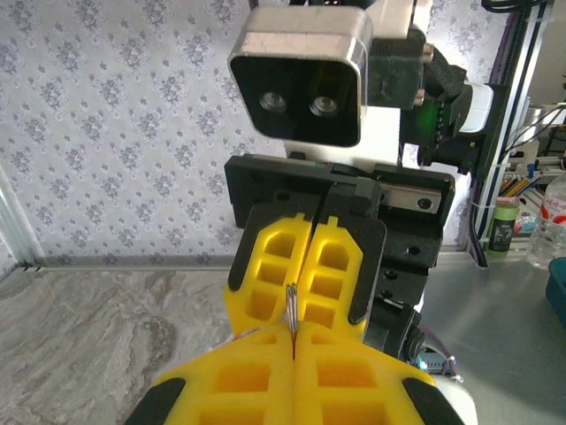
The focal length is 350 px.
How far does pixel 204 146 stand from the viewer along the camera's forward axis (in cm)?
69.1

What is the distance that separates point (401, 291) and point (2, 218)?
0.904 metres

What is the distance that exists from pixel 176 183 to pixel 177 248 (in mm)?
169

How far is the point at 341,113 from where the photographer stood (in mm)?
110

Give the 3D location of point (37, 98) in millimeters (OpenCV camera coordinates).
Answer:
(-477, -218, 654)

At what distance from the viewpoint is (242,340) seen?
0.079 meters

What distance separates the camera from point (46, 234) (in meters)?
0.811

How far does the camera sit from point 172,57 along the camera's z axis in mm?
611

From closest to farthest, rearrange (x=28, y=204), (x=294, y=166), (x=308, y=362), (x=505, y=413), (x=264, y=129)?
1. (x=308, y=362)
2. (x=264, y=129)
3. (x=294, y=166)
4. (x=505, y=413)
5. (x=28, y=204)

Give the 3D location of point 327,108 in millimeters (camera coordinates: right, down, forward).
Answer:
(13, -33, 110)

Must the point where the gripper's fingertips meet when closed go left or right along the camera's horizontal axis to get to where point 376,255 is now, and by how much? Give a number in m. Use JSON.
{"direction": "right", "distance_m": 0.030}

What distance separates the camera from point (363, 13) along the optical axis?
0.320ft

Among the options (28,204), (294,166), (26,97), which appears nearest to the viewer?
(294,166)

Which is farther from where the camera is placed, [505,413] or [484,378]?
[484,378]

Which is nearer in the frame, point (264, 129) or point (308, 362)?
point (308, 362)

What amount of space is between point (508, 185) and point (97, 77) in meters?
0.829

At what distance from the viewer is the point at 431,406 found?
0.181ft

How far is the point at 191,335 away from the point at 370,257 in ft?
1.775

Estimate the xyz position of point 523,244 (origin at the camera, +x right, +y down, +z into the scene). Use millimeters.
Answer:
(521, 70, 759)

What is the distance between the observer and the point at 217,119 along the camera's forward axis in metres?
0.665

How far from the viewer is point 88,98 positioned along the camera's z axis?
2.139ft

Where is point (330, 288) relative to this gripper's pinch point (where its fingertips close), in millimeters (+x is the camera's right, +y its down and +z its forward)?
(14, -8, 30)

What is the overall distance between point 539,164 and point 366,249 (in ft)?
4.092

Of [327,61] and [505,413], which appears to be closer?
[327,61]

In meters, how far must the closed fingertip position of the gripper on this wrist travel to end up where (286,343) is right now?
0.017

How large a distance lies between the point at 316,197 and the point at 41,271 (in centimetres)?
84.2

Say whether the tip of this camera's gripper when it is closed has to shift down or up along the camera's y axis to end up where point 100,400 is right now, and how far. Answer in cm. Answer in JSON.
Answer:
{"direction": "down", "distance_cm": 23.4}
